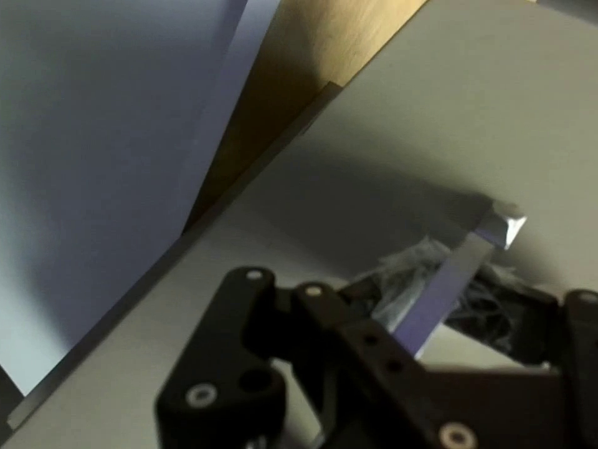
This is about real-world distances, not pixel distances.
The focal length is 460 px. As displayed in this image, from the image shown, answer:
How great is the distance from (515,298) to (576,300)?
0.57 inches

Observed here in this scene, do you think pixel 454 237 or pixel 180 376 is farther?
pixel 454 237

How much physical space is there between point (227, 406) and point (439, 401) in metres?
0.038

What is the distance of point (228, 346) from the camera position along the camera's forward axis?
10.0 centimetres

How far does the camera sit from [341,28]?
0.346m

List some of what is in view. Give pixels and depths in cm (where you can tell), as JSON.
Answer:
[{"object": "smooth pale panel", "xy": [56, 188]}, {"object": "silver metal bar handle", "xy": [460, 265], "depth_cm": 13.7}]

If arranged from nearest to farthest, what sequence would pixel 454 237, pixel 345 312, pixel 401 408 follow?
pixel 401 408, pixel 345 312, pixel 454 237

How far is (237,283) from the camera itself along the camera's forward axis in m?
0.122

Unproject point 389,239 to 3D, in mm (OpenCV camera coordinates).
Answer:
(32, 5, 158)

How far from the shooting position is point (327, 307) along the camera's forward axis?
11.3 centimetres

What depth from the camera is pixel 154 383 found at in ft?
0.493

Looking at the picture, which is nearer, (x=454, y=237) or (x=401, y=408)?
(x=401, y=408)

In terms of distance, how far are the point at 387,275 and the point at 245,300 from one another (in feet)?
0.147

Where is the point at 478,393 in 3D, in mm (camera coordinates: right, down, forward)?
(32, 30, 80)

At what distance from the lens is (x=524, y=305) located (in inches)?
4.74

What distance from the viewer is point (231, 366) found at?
94mm

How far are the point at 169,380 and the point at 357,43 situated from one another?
1.124 ft

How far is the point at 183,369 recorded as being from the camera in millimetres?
93
